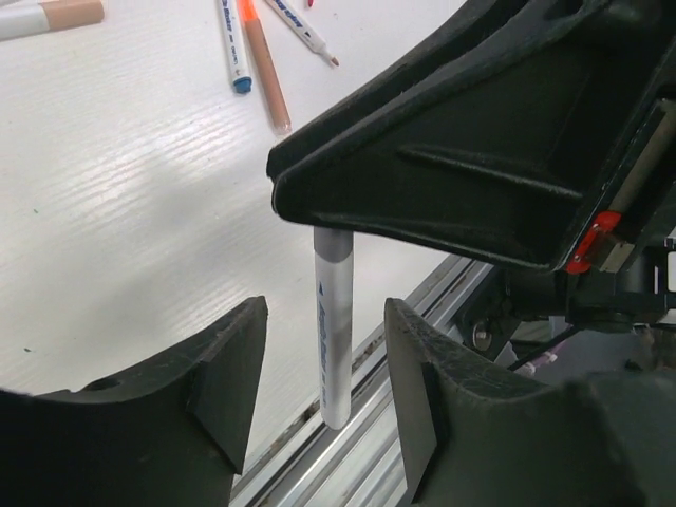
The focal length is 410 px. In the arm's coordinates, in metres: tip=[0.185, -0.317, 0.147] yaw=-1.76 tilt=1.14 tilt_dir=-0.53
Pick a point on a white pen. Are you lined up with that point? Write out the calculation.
White pen: pixel (297, 23)
Where the gripper would land if lowered vertically: (324, 304)
Gap right in the picture ~ 0.057 m, after correcting for the viewing angle (in raw pixels, the point is left of the landing spot)
Gap up in the picture ~ 0.218 m
Picture right, in the arm's axes = (cos(yaw), sin(yaw)) = (cos(-1.76), sin(-1.76)) = (-0.188, -0.982)
Picture up, in the arm's axes = (-sin(yaw), cos(yaw)) = (0.982, -0.188)
Move = gap right * picture right + gap up * picture up = 0.057 * (-0.188, -0.982) + 0.218 * (0.982, -0.188) = (0.203, -0.097) m
Goal = tip + move = (0.185, -0.317) + (0.203, -0.097) = (0.388, -0.414) m
Length of the move = sqrt(0.203**2 + (-0.097)**2) = 0.225 m
Lined up (within 0.02 m)? 0.225 >= 0.02, so no
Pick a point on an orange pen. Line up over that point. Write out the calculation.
Orange pen: pixel (251, 23)
Where the gripper would land if lowered vertically: (324, 304)
Gap right in the picture ~ 0.020 m, after correcting for the viewing angle (in raw pixels, the point is left of the landing spot)
Gap up in the picture ~ 0.201 m
Picture right, in the arm's axes = (cos(yaw), sin(yaw)) = (cos(-1.76), sin(-1.76)) = (-0.188, -0.982)
Picture up, in the arm's axes = (-sin(yaw), cos(yaw)) = (0.982, -0.188)
Move = gap right * picture right + gap up * picture up = 0.020 * (-0.188, -0.982) + 0.201 * (0.982, -0.188) = (0.194, -0.057) m
Goal = tip + move = (0.185, -0.317) + (0.194, -0.057) = (0.379, -0.374) m
Length of the move = sqrt(0.194**2 + (-0.057)**2) = 0.202 m
Lined up to begin with (within 0.02 m)? 0.202 >= 0.02, so no
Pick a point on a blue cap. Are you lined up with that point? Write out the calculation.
Blue cap: pixel (243, 85)
Where the gripper would land if lowered vertically: (324, 304)
Gap right in the picture ~ 0.017 m, after correcting for the viewing angle (in raw pixels, the point is left of the landing spot)
Gap up in the picture ~ 0.155 m
Picture right, in the arm's axes = (cos(yaw), sin(yaw)) = (cos(-1.76), sin(-1.76)) = (-0.188, -0.982)
Picture up, in the arm's axes = (-sin(yaw), cos(yaw)) = (0.982, -0.188)
Move = gap right * picture right + gap up * picture up = 0.017 * (-0.188, -0.982) + 0.155 * (0.982, -0.188) = (0.149, -0.046) m
Goal = tip + move = (0.185, -0.317) + (0.149, -0.046) = (0.334, -0.363) m
Length of the move = sqrt(0.149**2 + (-0.046)**2) = 0.156 m
Lined up (within 0.02 m)? 0.156 >= 0.02, so no
